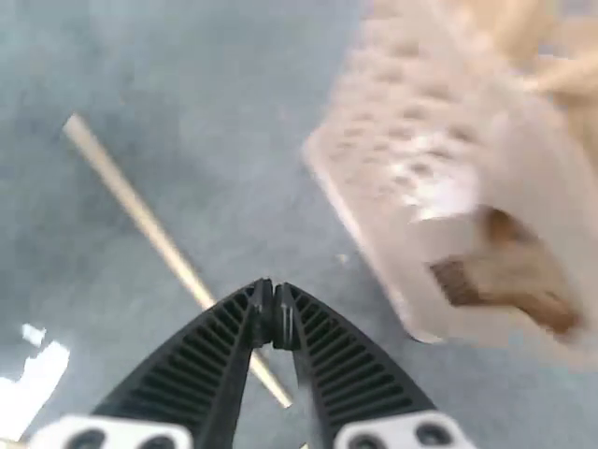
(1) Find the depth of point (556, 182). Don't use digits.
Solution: Eleven centimetres.
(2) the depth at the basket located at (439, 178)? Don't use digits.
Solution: Fifteen centimetres.
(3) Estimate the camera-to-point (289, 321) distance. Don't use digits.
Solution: Twelve centimetres.
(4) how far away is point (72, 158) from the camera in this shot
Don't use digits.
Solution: Twenty-three centimetres.
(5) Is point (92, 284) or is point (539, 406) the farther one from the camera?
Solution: Point (539, 406).
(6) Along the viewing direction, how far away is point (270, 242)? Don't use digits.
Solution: Twenty-four centimetres.
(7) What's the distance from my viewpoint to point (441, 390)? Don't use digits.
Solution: Twenty-four centimetres.
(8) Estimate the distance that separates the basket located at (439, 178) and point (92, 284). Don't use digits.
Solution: Eighteen centimetres.
